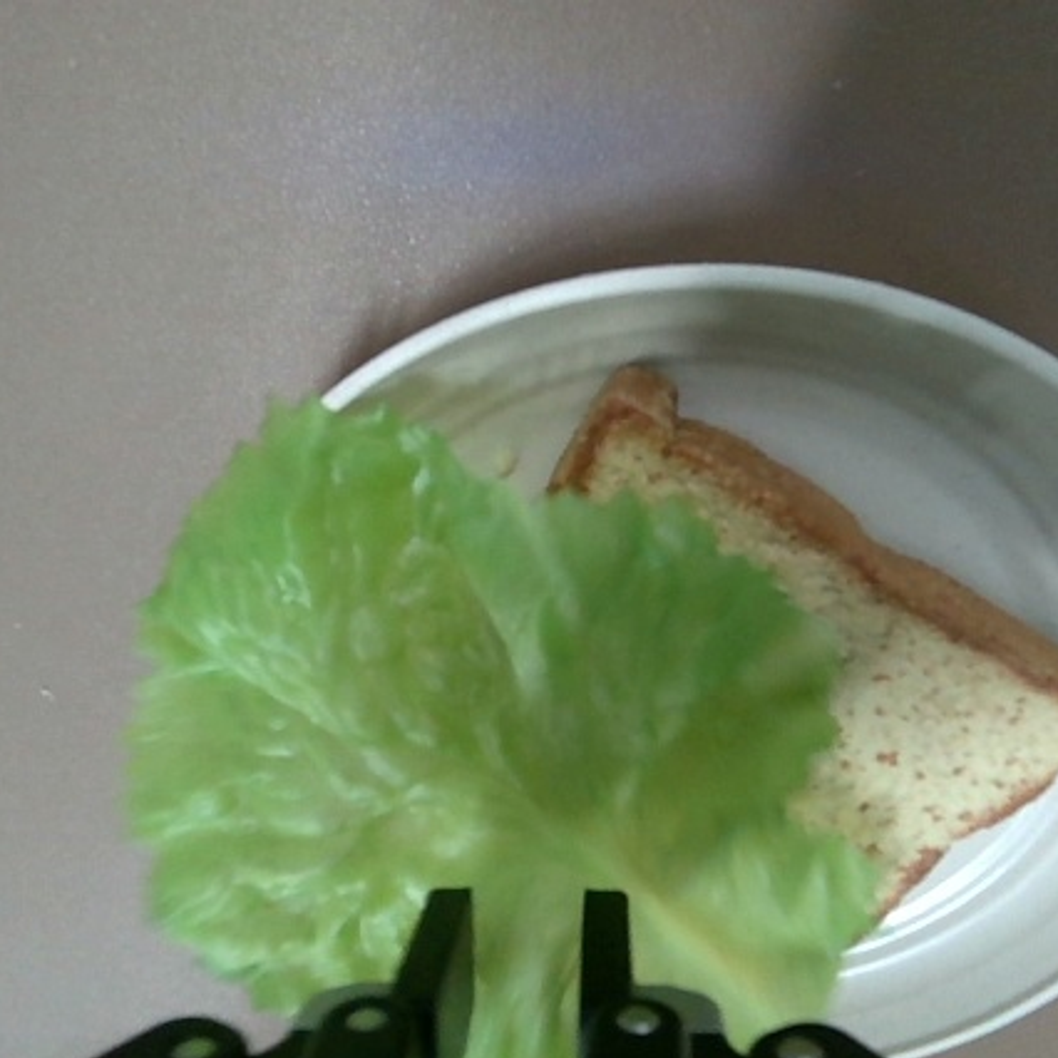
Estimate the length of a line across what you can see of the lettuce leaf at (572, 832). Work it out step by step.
True size ≈ 12.6 cm
Opposite edges: (179, 539), (816, 1014)
Apparent size = √((816 − 179)² + (1014 − 539)²) = 795 px
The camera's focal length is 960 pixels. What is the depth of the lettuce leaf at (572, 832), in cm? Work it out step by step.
Distance from the camera = focal length × true size ÷ apparent size = 960 × 12.6 ÷ 795 = 15.2 cm
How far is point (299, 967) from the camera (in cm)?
14.9
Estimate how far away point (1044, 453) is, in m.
0.161
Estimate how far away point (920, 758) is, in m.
0.189
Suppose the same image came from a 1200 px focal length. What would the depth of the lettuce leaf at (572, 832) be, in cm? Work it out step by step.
Distance from the camera = focal length × true size ÷ apparent size = 1200 × 12.6 ÷ 795 = 19.0 cm
